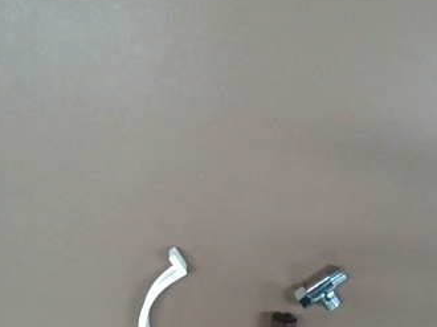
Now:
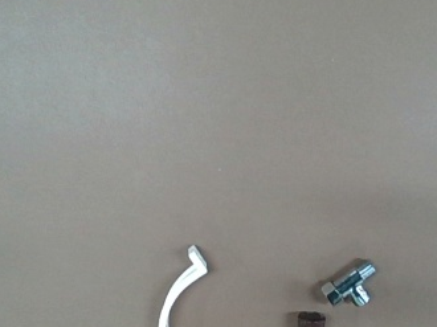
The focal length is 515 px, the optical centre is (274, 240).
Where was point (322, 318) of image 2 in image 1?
[294, 319]
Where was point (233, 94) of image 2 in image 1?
[217, 104]
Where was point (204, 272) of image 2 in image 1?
[184, 273]
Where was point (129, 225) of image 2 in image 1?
[112, 225]
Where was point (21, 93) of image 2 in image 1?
[8, 94]
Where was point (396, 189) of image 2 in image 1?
[371, 202]
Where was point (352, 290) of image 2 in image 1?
[324, 295]
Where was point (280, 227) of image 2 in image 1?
[257, 232]
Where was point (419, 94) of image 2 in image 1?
[398, 112]
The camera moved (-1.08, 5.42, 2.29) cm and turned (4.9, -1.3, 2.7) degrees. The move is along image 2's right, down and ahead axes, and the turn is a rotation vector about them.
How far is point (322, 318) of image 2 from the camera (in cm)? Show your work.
In image 1: (294, 319)
Lens distortion: small
With the camera's turn undone = (294, 319) rotated by (-4.9, 1.3, -2.7) degrees = (311, 364)
Shift in y = 364 - 318 = 46 px
Pixels from centre = 364 - 240 = 124 px
Depth = (focal length * move down - pixels from centre * move ahead) / shift = (515 * 5.42 - 124 * 2.29) / 46 = (2791.3 - 283.96) / 46 = 2507.34 / 46 = 54.5 cm
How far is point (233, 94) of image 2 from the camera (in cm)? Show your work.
In image 1: (217, 104)
Lens distortion: small
With the camera's turn undone = (217, 104) rotated by (-4.9, 1.3, -2.7) degrees = (225, 153)
Shift in y = 153 - 94 = 59 px
Pixels from centre = 153 - 240 = -87 px
Depth = (focal length * move down - pixels from centre * move ahead) / shift = (515 * 5.42 - (-87) * 2.29) / 59 = (2791.3 - (-199.23)) / 59 = 2990.53 / 59 = 50.7 cm
